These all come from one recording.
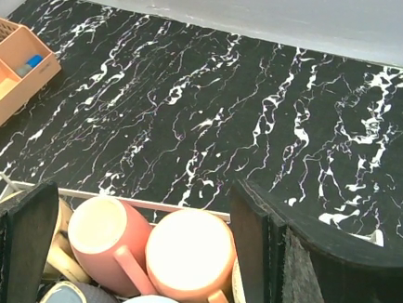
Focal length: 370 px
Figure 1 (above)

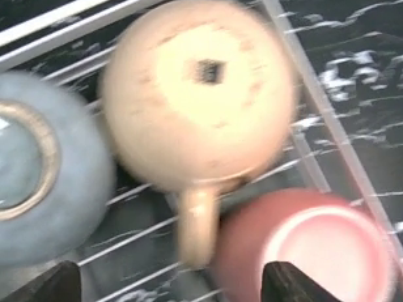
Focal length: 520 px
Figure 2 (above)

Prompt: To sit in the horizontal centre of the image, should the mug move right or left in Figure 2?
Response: right

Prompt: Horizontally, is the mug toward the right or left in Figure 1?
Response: left

